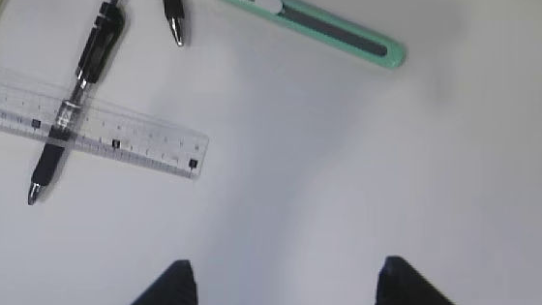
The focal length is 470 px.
Input: If a grasp were aimed at the exact centre of this view, on which side of the pen at x=109, y=20 would the gripper close, left or right? Answer in JSON.
Output: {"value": "right"}
Input: Suppose I rotate this shot 90° counterclockwise to make it portrait. Will the pen at x=109, y=20 sit lower or higher in the frame than the ruler at x=17, y=106? Answer in JSON.
Output: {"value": "higher"}
Input: Which half of the photo would you search to find the ruler at x=17, y=106, left or right? Answer in JSON.
Output: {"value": "left"}
